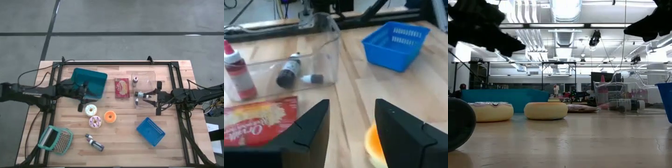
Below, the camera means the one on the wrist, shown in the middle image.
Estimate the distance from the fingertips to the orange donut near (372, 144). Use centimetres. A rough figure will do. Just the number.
17
